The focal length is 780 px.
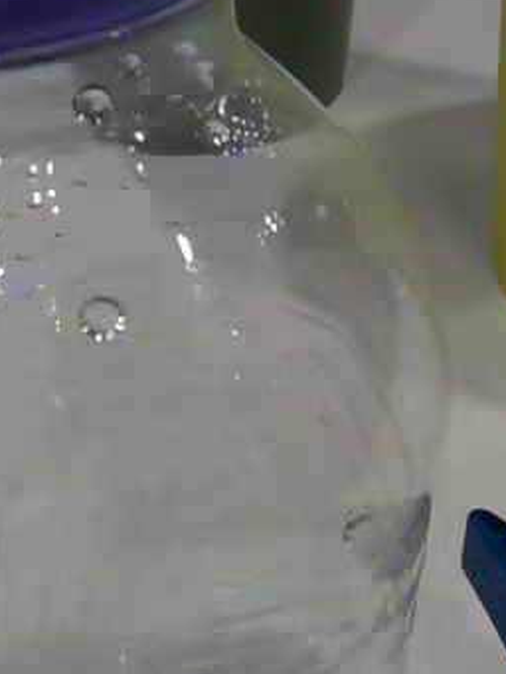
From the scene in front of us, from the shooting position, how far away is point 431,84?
453 mm

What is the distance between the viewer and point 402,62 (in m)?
0.48

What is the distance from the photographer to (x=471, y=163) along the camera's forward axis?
0.39 meters

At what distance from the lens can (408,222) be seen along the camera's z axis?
0.35 metres

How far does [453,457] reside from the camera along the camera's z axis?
0.26 meters

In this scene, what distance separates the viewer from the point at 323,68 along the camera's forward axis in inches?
16.52

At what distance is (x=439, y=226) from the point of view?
349 mm

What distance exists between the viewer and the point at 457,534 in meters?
0.23

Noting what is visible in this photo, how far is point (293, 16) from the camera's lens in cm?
38.4
